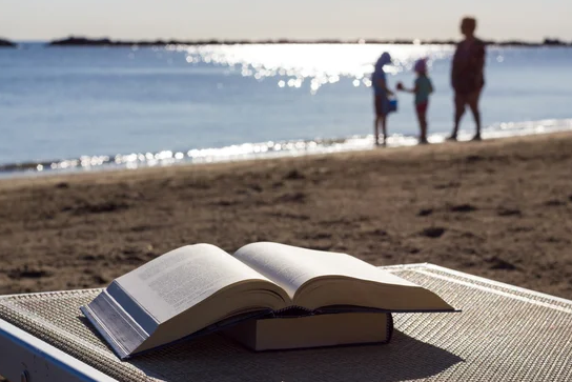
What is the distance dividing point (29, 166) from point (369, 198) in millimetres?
8941

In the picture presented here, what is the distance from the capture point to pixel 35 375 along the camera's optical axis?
5.88 ft

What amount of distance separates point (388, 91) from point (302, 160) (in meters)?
3.50

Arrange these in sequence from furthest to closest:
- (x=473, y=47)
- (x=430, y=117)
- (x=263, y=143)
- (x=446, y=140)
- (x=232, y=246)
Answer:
(x=430, y=117) → (x=263, y=143) → (x=446, y=140) → (x=473, y=47) → (x=232, y=246)

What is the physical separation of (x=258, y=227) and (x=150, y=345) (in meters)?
4.23

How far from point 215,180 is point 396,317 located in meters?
6.09

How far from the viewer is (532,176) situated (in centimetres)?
803

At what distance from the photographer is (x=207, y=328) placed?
1.78 metres

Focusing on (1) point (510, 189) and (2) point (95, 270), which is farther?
(1) point (510, 189)

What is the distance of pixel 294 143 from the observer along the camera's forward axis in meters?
19.0

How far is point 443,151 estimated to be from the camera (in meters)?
10.4

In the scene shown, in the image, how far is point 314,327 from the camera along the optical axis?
1872 millimetres

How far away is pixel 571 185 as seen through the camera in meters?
7.45

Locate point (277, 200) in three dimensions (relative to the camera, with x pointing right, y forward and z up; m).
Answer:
(-0.07, 7.08, -0.07)

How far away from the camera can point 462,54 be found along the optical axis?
11.7 metres

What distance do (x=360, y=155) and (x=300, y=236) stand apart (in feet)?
16.8

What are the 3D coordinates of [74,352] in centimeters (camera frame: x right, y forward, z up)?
(-41, 179, -31)

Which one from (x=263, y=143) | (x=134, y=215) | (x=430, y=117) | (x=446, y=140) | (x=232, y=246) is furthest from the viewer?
(x=430, y=117)

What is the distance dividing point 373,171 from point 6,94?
32.0 m

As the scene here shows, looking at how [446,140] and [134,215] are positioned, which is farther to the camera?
[446,140]

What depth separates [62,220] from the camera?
257 inches

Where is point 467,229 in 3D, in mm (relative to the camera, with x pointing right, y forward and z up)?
(1159, 5867, -249)

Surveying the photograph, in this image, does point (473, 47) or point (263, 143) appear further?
point (263, 143)
